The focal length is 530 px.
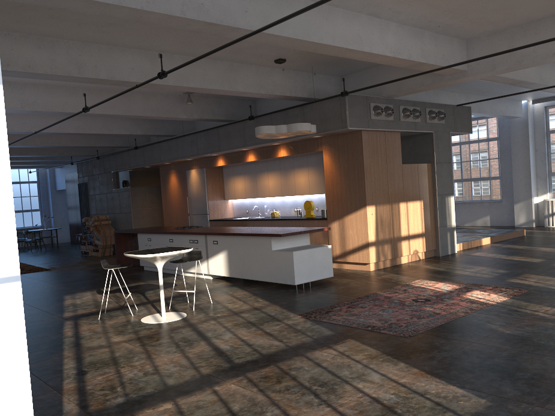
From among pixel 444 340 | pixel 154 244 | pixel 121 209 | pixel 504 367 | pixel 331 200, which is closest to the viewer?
pixel 504 367

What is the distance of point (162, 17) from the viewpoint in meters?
5.41

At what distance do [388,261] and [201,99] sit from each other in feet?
18.5

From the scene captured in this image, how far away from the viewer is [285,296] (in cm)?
832

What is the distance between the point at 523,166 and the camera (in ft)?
54.6

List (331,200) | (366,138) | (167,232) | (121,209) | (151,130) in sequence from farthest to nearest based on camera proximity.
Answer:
1. (121,209)
2. (151,130)
3. (167,232)
4. (331,200)
5. (366,138)

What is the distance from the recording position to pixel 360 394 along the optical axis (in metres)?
4.13

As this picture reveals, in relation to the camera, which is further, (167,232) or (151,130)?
(151,130)

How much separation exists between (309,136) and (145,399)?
723 cm

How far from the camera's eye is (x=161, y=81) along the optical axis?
848 cm

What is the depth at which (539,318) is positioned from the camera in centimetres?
590

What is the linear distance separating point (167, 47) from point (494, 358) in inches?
249

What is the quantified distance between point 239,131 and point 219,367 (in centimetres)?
787

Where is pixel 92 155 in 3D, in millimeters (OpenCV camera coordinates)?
(-6695, -1900, 19515)

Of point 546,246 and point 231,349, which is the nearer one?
point 231,349

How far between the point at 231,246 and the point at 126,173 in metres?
8.44

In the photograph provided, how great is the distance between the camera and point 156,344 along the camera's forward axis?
6.07 meters

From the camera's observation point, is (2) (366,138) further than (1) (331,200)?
No

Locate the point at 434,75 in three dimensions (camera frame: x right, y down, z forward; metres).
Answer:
(2.79, -2.35, 9.42)

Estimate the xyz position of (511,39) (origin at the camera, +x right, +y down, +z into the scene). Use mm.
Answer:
(3683, -2660, 8308)

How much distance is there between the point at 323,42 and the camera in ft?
22.1

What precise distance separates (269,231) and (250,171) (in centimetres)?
459

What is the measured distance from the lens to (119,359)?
5.60 metres
